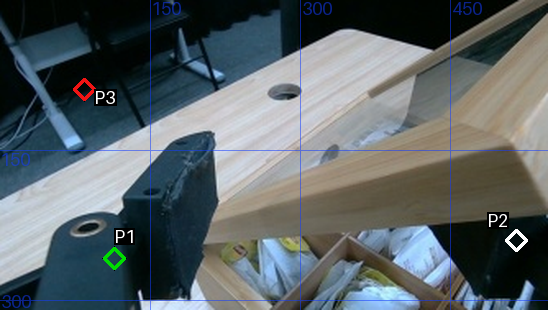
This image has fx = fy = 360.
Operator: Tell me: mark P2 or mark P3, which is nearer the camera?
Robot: Mark P2.
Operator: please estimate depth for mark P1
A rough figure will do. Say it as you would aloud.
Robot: Seven centimetres.
